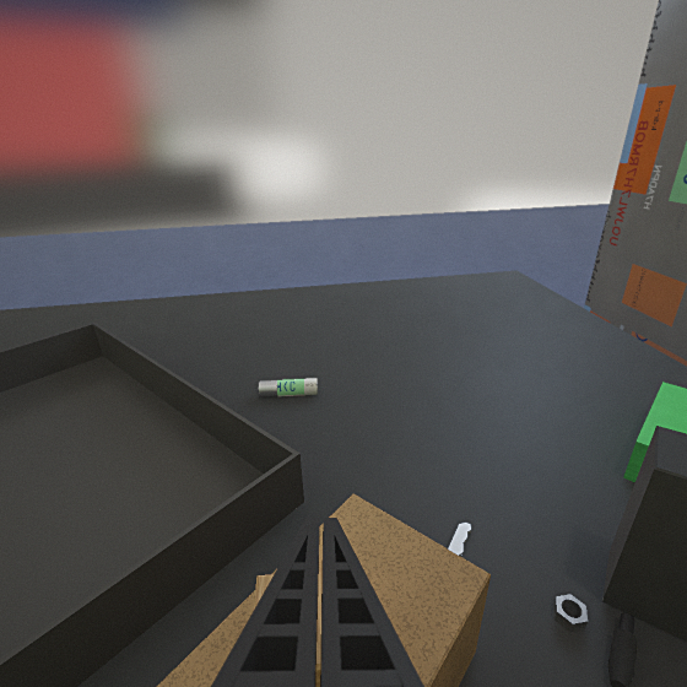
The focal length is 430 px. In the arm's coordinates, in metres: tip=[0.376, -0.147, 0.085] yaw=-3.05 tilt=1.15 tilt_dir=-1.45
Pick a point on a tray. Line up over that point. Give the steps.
Tray: pixel (117, 498)
Going straight down, the gripper lands at: (327, 640)
Error right in the picture ≈ -0.136 m
Error up in the picture ≈ 0.133 m
Picture right, in the arm's axes = (cos(yaw), sin(yaw)) = (cos(-3.05), sin(-3.05)) = (-0.996, -0.091)
Picture up, in the arm's axes = (-sin(yaw), cos(yaw)) = (0.091, -0.996)
Move = error right × picture right + error up × picture up = -0.136 × (-0.996, -0.091) + 0.133 × (0.091, -0.996) = (0.148, -0.120) m
Goal = tip + move = (0.376, -0.147) + (0.148, -0.120) = (0.524, -0.267) m
Distance to move = √(0.148² + (-0.120)²) = 0.191 m
Already lined up (within 0.02 m)? 0.191 ≥ 0.02, so no
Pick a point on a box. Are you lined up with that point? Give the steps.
Box: pixel (407, 589)
Going straight down, the gripper lands at: (327, 640)
Error right in the picture ≈ 0.029 m
Error up in the picture ≈ 0.032 m
Picture right, in the arm's axes = (cos(yaw), sin(yaw)) = (cos(-3.05), sin(-3.05)) = (-0.996, -0.091)
Picture up, in the arm's axes = (-sin(yaw), cos(yaw)) = (0.091, -0.996)
Move = error right × picture right + error up × picture up = 0.029 × (-0.996, -0.091) + 0.032 × (0.091, -0.996) = (-0.026, -0.035) m
Goal = tip + move = (0.376, -0.147) + (-0.026, -0.035) = (0.350, -0.182) m
Distance to move = √((-0.026)² + (-0.035)²) = 0.044 m
Lined up (within 0.02 m)? 0.044 ≥ 0.02, so no
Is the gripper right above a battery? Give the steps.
Battery: pixel (287, 388)
Going straight down, the gripper lands at: (327, 640)
Error right in the picture ≈ -0.038 m
Error up in the picture ≈ 0.243 m
Picture right, in the arm's axes = (cos(yaw), sin(yaw)) = (cos(-3.05), sin(-3.05)) = (-0.996, -0.091)
Picture up, in the arm's axes = (-sin(yaw), cos(yaw)) = (0.091, -0.996)
Move = error right × picture right + error up × picture up = -0.038 × (-0.996, -0.091) + 0.243 × (0.091, -0.996) = (0.060, -0.239) m
Goal = tip + move = (0.376, -0.147) + (0.060, -0.239) = (0.436, -0.386) m
Distance to move = √(0.060² + (-0.239)²) = 0.246 m
Lined up (within 0.02 m)? 0.246 ≥ 0.02, so no
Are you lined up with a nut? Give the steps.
Nut: pixel (574, 607)
Going straight down, the gripper lands at: (327, 640)
Error right in the picture ≈ 0.113 m
Error up in the picture ≈ 0.053 m
Picture right, in the arm's axes = (cos(yaw), sin(yaw)) = (cos(-3.05), sin(-3.05)) = (-0.996, -0.091)
Picture up, in the arm's axes = (-sin(yaw), cos(yaw)) = (0.091, -0.996)
Move = error right × picture right + error up × picture up = 0.113 × (-0.996, -0.091) + 0.053 × (0.091, -0.996) = (-0.108, -0.063) m
Goal = tip + move = (0.376, -0.147) + (-0.108, -0.063) = (0.268, -0.210) m
Distance to move = √((-0.108)² + (-0.063)²) = 0.125 m
Lined up (within 0.02 m)? 0.125 ≥ 0.02, so no
